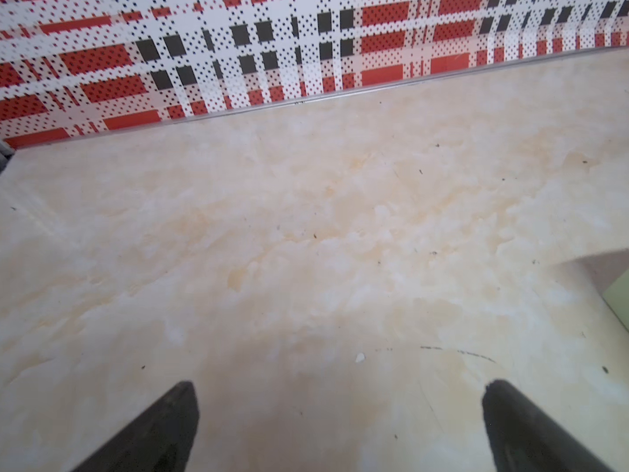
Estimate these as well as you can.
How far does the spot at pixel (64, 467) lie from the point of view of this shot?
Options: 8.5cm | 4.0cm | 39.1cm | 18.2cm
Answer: 18.2cm
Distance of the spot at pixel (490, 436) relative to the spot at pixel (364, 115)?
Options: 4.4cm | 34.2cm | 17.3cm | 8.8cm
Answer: 34.2cm
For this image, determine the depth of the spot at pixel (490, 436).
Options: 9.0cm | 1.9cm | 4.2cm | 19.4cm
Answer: 9.0cm
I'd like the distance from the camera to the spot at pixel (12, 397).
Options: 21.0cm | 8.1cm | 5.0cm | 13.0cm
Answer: 21.0cm
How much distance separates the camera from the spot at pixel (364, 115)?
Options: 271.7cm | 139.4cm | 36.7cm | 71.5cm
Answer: 36.7cm
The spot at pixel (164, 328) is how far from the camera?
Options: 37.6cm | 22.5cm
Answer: 22.5cm
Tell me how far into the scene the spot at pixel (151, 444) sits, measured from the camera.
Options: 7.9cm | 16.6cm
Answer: 7.9cm
